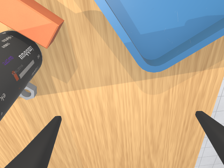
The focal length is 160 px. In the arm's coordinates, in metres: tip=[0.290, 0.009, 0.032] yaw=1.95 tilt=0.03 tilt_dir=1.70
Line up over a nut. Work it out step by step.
Nut: at (27, 94)
Where the gripper would land: (117, 57)
Offset right in the image: about -0.118 m
Offset up in the image: about -0.043 m
Image right, in the arm's axes = (cos(yaw), sin(yaw)) = (cos(1.95), sin(1.95)) = (-0.370, 0.929)
Image up, in the arm's axes = (-sin(yaw), cos(yaw)) = (-0.929, -0.370)
Move = offset right * image right + offset up * image up = -0.118 * (-0.370, 0.929) + (-0.043) * (-0.929, -0.370) = (0.084, -0.094) m
New position = tip + move = (0.290, 0.009) + (0.084, -0.094) = (0.374, -0.085) m
Length of the move = sqrt(0.084^2 + (-0.094)^2) = 0.126 m
Lined up before the move (within 0.02 m)? 0.126 >= 0.02, so no
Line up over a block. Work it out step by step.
Block: at (31, 20)
Where the gripper would land: (117, 57)
Offset right in the image: about -0.079 m
Offset up in the image: about 0.051 m
Image right, in the arm's axes = (cos(yaw), sin(yaw)) = (cos(1.95), sin(1.95)) = (-0.370, 0.929)
Image up, in the arm's axes = (-sin(yaw), cos(yaw)) = (-0.929, -0.370)
Move = offset right * image right + offset up * image up = -0.079 * (-0.370, 0.929) + 0.051 * (-0.929, -0.370) = (-0.018, -0.092) m
New position = tip + move = (0.290, 0.009) + (-0.018, -0.092) = (0.272, -0.083) m
Length of the move = sqrt((-0.018)^2 + (-0.092)^2) = 0.094 m
Lined up before the move (within 0.02 m)? 0.094 >= 0.02, so no
